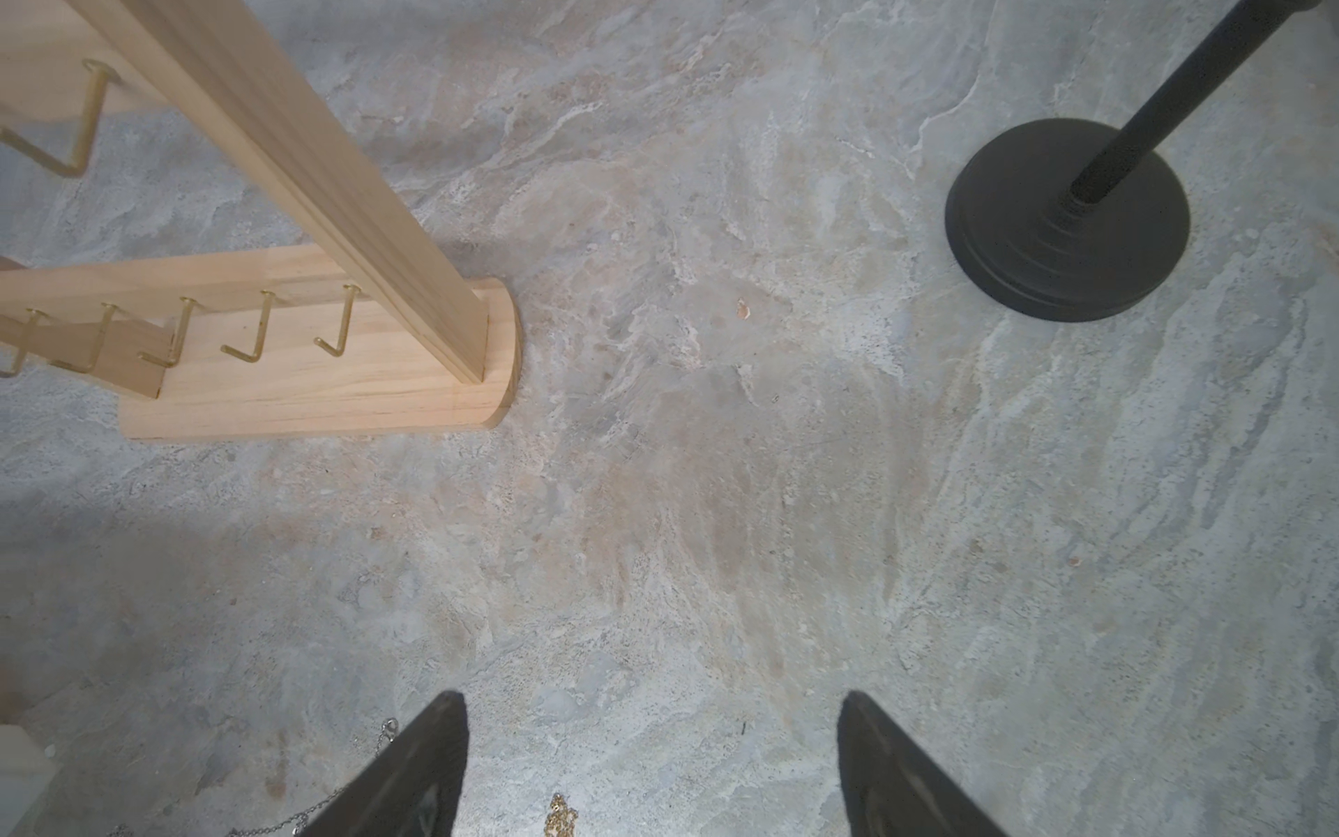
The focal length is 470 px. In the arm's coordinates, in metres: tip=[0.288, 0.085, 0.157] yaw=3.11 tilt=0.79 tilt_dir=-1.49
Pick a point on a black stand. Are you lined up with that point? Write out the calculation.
Black stand: at (1065, 225)
Where the gripper would land if lowered straight down: (684, 652)
Gap right in the image ≈ 0.213 m
Gap up in the image ≈ 0.206 m
Image right, in the arm's axes = (cos(yaw), sin(yaw)) = (cos(3.11), sin(3.11)) = (-1.000, 0.032)
Image up, in the arm's axes = (-sin(yaw), cos(yaw)) = (-0.032, -1.000)
Move = gap right × image right + gap up × image up = 0.213 × (-1.000, 0.032) + 0.206 × (-0.032, -1.000) = (-0.220, -0.199) m
Target = tip + move = (0.288, 0.085) + (-0.220, -0.199) = (0.068, -0.114) m
Length of the move = √((-0.220)² + (-0.199)²) = 0.297 m
Lined up (within 0.02 m)? 0.297 ≥ 0.02, so no
